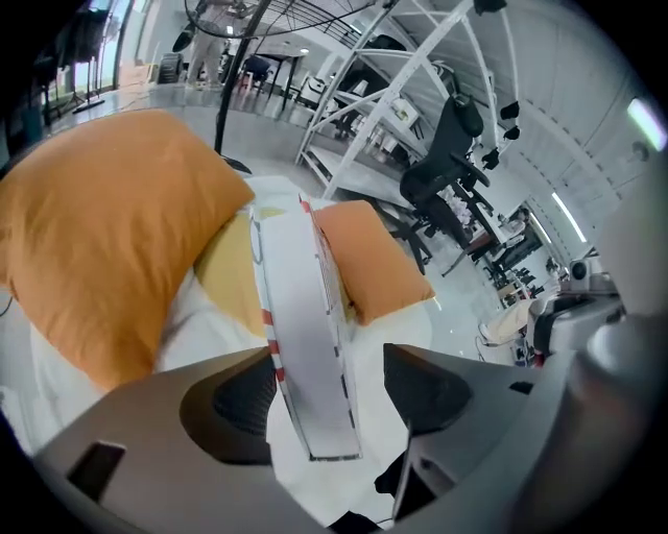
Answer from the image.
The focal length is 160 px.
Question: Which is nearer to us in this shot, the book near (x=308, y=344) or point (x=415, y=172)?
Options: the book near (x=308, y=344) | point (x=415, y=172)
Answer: the book near (x=308, y=344)

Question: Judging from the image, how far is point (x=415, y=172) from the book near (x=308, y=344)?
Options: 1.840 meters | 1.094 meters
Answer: 1.094 meters

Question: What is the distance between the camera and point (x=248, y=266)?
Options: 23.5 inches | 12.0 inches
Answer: 12.0 inches

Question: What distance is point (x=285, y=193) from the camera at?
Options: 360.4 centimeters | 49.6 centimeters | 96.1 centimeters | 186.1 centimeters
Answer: 49.6 centimeters

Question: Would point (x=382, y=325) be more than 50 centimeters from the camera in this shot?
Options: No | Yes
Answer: No

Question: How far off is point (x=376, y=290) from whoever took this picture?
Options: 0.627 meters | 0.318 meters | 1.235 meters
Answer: 0.318 meters

